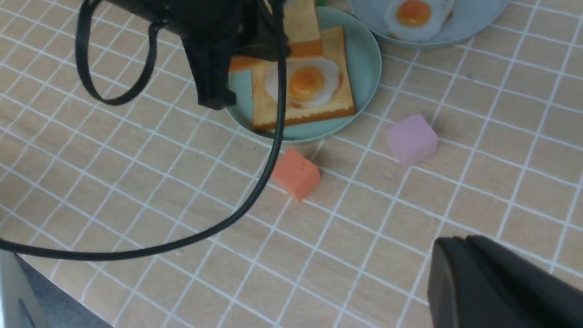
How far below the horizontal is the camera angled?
~62°.
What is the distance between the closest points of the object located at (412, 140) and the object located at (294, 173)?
~74 mm.
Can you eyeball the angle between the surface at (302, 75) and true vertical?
~88°.
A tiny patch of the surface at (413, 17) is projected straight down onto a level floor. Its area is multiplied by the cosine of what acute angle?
~13°.
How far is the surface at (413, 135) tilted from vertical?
~89°.
